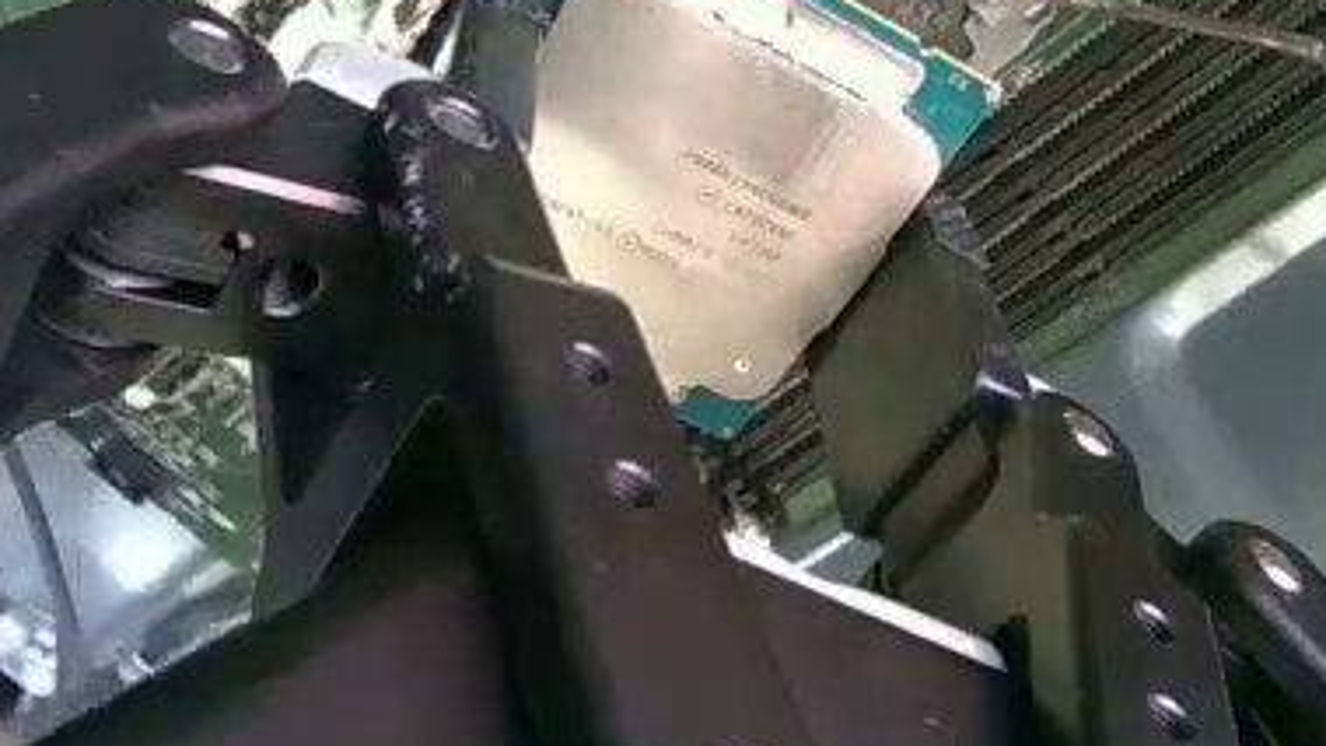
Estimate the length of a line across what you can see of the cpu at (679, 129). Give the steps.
Actual size: about 4.4 cm
Endpoints: (548, 28), (867, 274)
Size in the image = sqrt((867 - 548)^2 + (274 - 28)^2) = 403 px
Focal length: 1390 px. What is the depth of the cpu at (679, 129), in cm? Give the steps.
Distance = focal length * actual size / size in the image = 1390 * 4.4 / 403 = 15.2 cm
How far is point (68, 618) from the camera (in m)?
0.296
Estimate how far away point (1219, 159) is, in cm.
23.2
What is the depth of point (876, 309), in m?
0.149
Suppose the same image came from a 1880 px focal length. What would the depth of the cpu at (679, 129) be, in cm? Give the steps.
Distance = focal length * actual size / size in the image = 1880 * 4.4 / 403 = 20.5 cm
